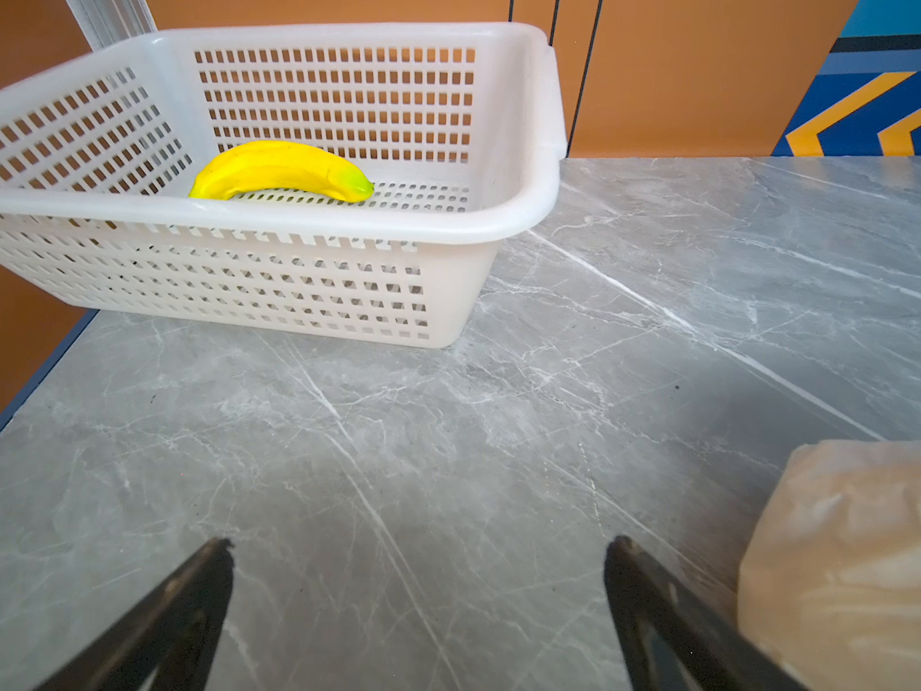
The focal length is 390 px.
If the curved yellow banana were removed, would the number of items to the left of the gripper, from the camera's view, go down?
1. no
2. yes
2
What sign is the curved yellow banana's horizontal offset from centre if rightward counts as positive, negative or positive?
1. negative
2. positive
1
